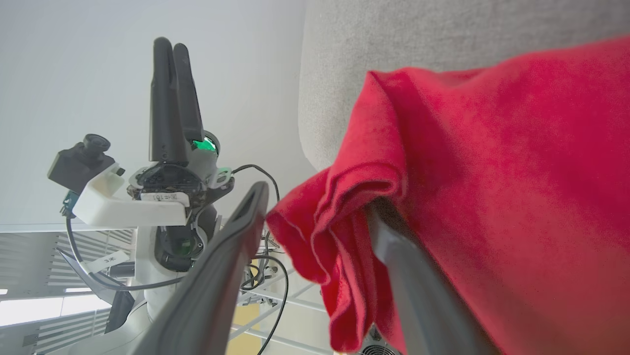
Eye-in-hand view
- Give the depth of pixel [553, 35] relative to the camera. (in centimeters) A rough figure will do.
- About 8 centimeters from the camera.
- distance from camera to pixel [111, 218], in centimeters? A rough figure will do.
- Roughly 18 centimeters from the viewpoint.
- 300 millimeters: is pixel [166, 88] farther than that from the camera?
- no
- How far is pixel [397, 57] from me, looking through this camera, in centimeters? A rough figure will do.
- Close to 15 centimeters.
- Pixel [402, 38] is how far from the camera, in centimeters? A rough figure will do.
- Around 15 centimeters.
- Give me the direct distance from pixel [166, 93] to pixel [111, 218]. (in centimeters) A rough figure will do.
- Close to 10 centimeters.
